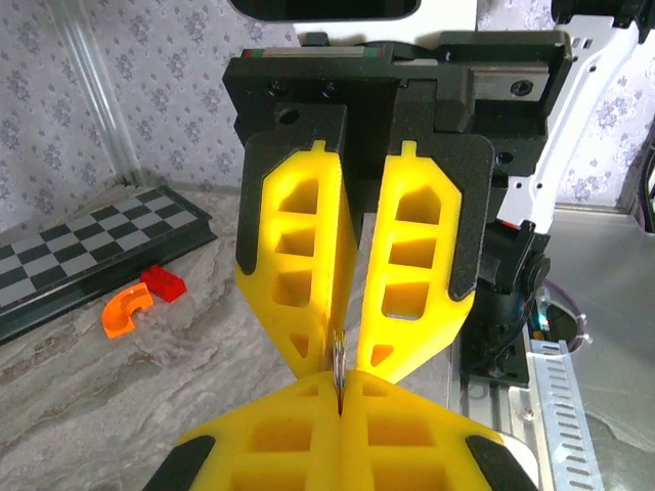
- range offset point (x=462, y=353) behind point (x=514, y=168): 316 mm
- spatial distance point (x=293, y=103) to point (x=448, y=282): 66 mm
- depth offset point (x=548, y=281) relative to point (x=448, y=282): 439 mm
- distance camera to point (x=34, y=350): 492 mm
- point-to-point distance point (x=462, y=353)–point (x=632, y=289): 272 mm
- point (x=632, y=289) range from camera: 526 mm
- point (x=293, y=103) distance from viewpoint: 115 mm
